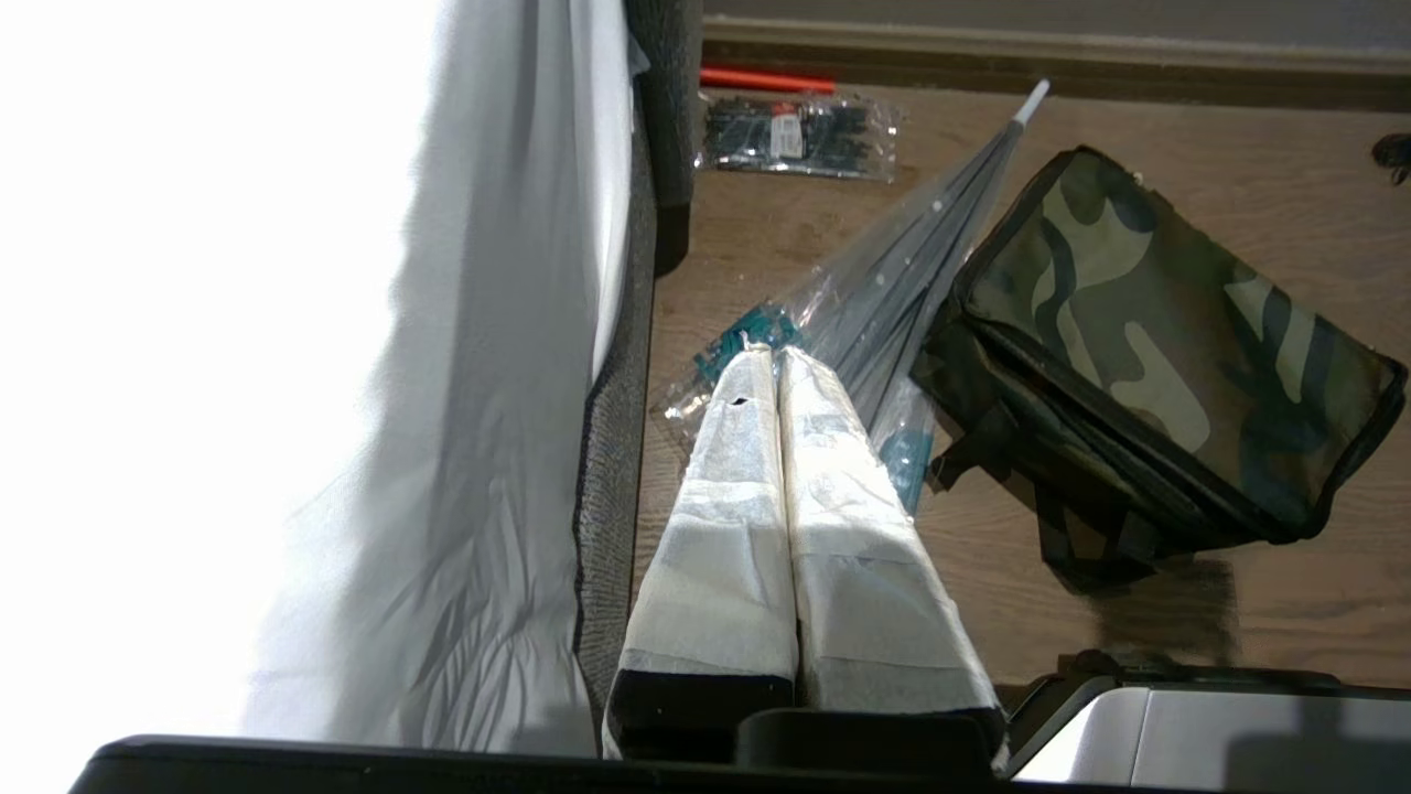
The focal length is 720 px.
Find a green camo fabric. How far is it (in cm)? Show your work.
Location: (1129, 299)
Opposite edges: (1009, 216), (1356, 463)
Apparent size = √((1356 - 1009)² + (463 - 216)²) = 426 px
Physical size ≈ 32.1 cm
Distance from the camera = focal length · physical size / apparent size = 720 · 32.1 / 426 = 54.3 cm
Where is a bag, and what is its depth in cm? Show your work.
Location: (1139, 382)
Opposite edges: (957, 279), (1316, 532)
Apparent size = √((1316 - 957)² + (532 - 279)²) = 439 px
Physical size ≈ 32.0 cm
Distance from the camera = focal length · physical size / apparent size = 720 · 32.0 / 439 = 52.5 cm
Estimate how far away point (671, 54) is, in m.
0.460
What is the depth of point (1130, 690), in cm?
42.1
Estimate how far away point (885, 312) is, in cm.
72.5
